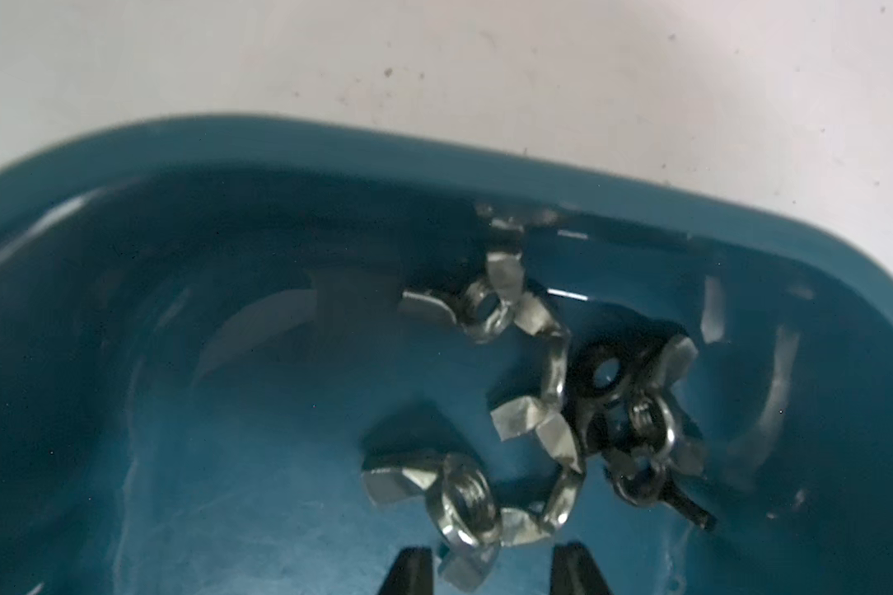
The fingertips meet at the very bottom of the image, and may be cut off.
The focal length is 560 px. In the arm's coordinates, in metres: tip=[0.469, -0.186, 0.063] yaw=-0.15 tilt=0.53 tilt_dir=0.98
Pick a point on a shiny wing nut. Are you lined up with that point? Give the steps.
Shiny wing nut: pixel (395, 476)
Spot straight below the gripper: (454, 491)
Error right in the picture ≈ -0.014 m
Error up in the picture ≈ 0.004 m
Picture right, in the arm's axes = (cos(yaw), sin(yaw)) = (cos(-0.15), sin(-0.15)) = (0.989, -0.149)
Picture up, in the arm's axes = (-sin(yaw), cos(yaw)) = (0.149, 0.989)
Move = error right × picture right + error up × picture up = -0.014 × (0.989, -0.149) + 0.004 × (0.149, 0.989) = (-0.013, 0.006) m
Target = tip + move = (0.469, -0.186) + (-0.013, 0.006) = (0.456, -0.180) m
Distance to move = √((-0.013)² + 0.006²) = 0.014 m
Lined up (within 0.02 m)? 0.014 < 0.02, so yes
